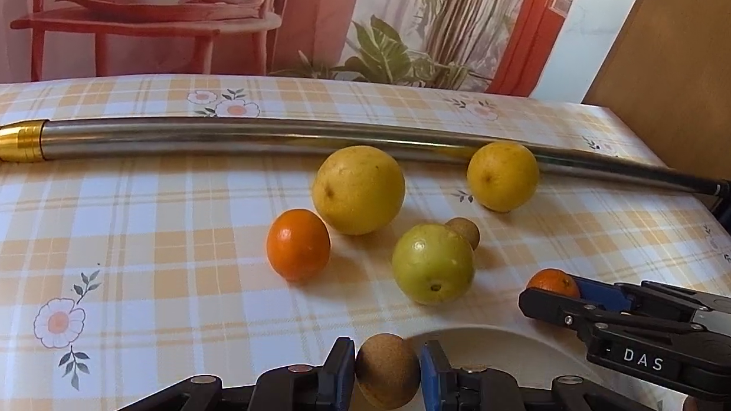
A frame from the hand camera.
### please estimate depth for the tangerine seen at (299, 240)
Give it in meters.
about 0.233 meters

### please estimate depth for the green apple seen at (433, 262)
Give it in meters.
about 0.237 meters

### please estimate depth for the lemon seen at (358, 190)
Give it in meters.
about 0.251 meters

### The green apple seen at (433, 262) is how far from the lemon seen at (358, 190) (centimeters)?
about 5.9 centimeters

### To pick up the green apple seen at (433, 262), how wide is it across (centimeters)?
about 4.5 centimeters

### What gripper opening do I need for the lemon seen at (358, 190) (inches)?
about 2.2 inches

